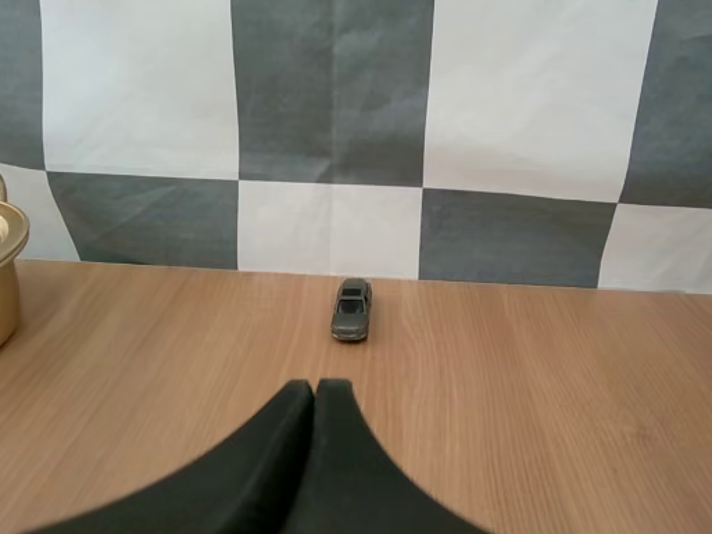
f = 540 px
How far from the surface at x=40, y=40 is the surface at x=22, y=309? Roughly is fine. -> 214 mm
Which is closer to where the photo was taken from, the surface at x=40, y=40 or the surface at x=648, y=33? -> the surface at x=648, y=33
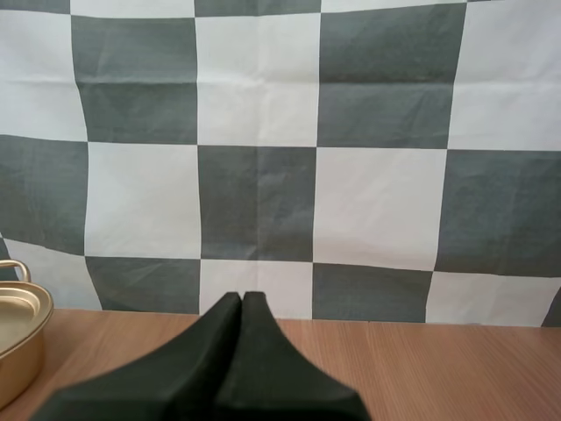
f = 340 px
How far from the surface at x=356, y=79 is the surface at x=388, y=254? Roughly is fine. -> 224 mm
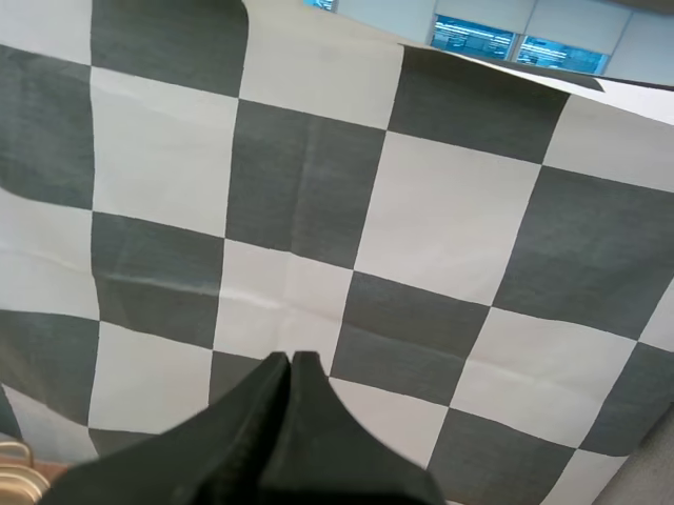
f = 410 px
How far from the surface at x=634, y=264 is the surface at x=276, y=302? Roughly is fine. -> 387 mm
